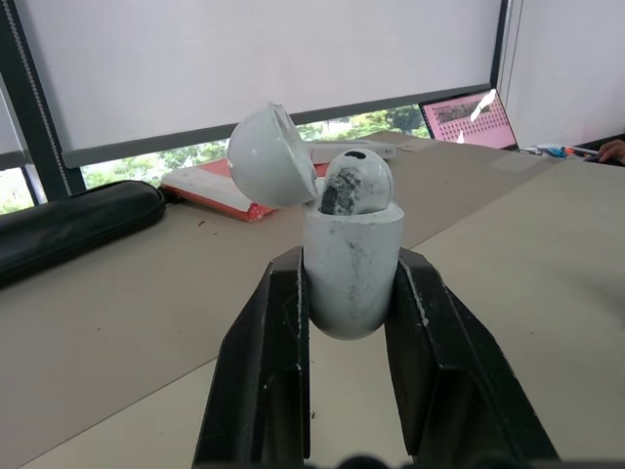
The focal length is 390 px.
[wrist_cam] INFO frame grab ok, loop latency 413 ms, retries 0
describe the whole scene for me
A black two-jaw gripper is holding an open white earbud case with scuff marks above a light-coloured desk. Behind it are a long black pouch, a red and white flat item and a pink calendar-like stand, with part of a hand at the right edge. Pale blinds are pulled most of the way down, with greenery showing underneath.
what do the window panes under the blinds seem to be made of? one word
Glass
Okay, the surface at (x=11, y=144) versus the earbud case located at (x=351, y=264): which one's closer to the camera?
The earbud case located at (x=351, y=264).
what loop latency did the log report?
413 ms
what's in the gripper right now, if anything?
an open white earbud case
